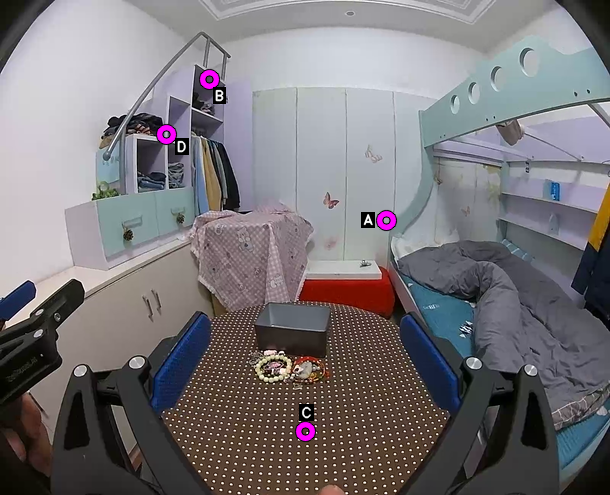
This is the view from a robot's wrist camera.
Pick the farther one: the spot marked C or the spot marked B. spot marked B
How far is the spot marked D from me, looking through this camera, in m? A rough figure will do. 1.0
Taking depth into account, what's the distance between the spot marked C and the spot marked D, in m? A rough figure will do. 1.4
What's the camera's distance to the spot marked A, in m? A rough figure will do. 1.8
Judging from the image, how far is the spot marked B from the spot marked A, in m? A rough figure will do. 1.8
